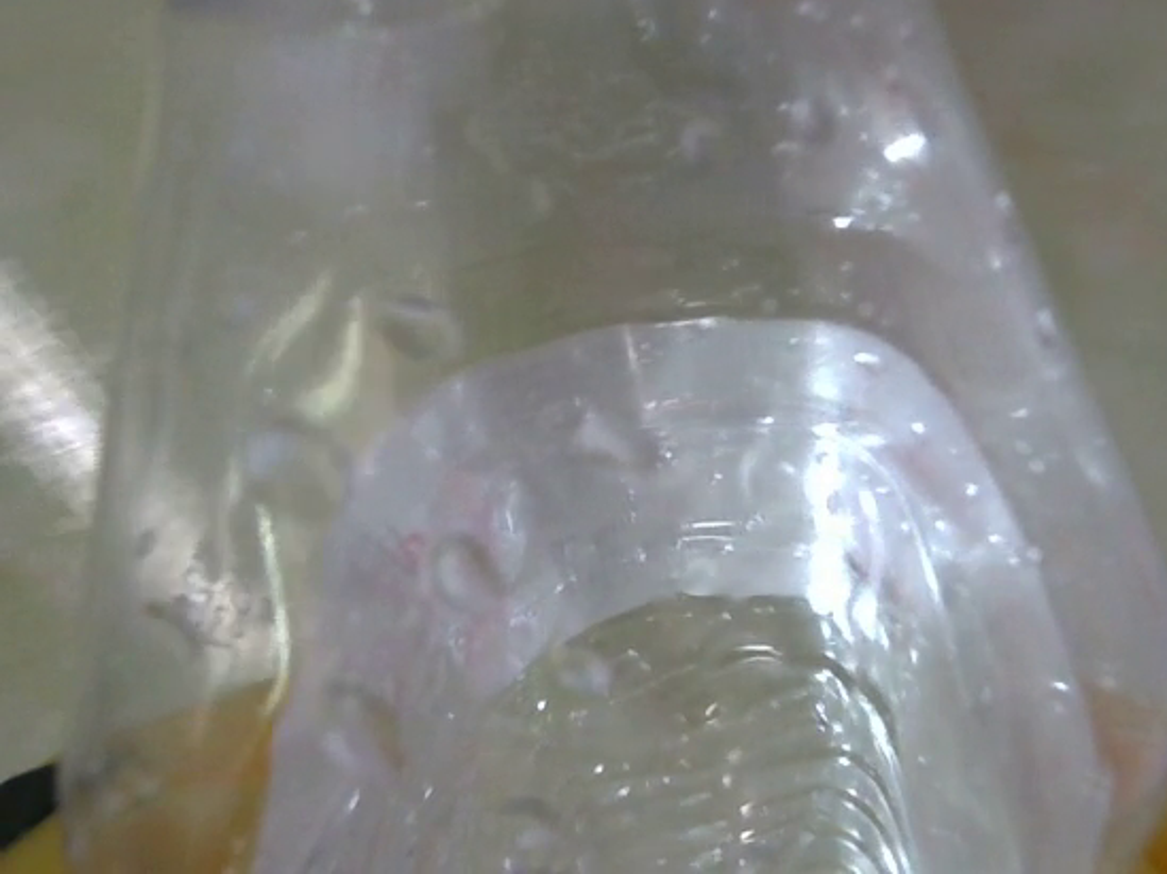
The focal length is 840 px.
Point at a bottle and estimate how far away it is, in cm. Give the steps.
Pixel: (617, 485)
Edges: (122, 363), (1074, 363)
Apparent size = 1074 − 122 = 952 px
Physical size ≈ 20.1 cm
Depth = focal length × physical size ÷ apparent size = 840 × 20.1 ÷ 952 = 17.7 cm
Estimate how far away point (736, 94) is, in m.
0.14
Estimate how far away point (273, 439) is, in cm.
13.9
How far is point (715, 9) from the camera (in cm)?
13.6
